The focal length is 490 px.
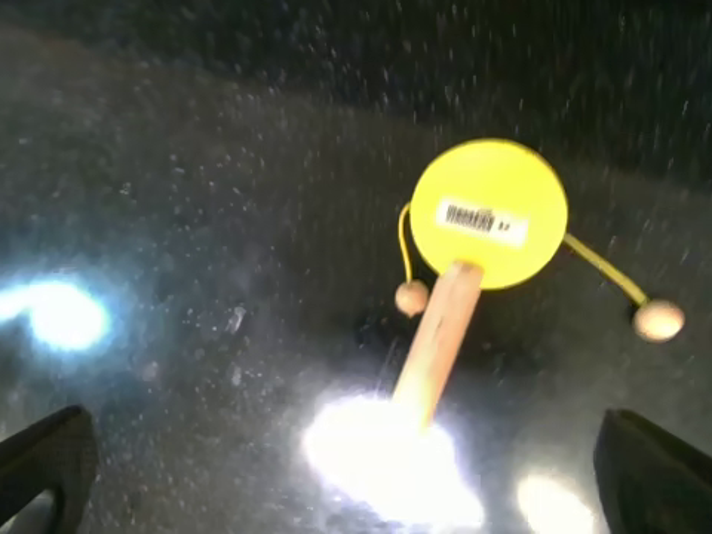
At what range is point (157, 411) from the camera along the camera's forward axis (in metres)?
0.19

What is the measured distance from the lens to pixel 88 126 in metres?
0.20

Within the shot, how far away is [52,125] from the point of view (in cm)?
20.2

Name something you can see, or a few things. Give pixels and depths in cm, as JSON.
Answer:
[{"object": "yellow rattle drum", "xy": [490, 215], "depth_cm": 16.2}, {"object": "wooden handle", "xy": [441, 341], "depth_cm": 15.9}]

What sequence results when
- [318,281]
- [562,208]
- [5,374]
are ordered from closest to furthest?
[562,208] < [318,281] < [5,374]

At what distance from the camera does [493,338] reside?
0.17m

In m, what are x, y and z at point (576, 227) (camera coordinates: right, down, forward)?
(0.073, -0.013, 0.168)

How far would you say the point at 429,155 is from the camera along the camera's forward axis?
0.579ft

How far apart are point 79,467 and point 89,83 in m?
0.18

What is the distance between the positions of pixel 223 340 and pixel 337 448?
0.06m

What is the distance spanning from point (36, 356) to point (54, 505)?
6.38 inches

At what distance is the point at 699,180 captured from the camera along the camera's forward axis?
0.536ft

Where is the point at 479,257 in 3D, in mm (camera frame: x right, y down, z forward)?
(40, -3, 162)

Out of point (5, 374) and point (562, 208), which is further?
point (5, 374)

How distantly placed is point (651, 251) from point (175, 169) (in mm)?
174

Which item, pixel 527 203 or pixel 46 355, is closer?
pixel 527 203

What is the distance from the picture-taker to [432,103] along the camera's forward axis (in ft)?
0.58

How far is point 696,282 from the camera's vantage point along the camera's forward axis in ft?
0.54
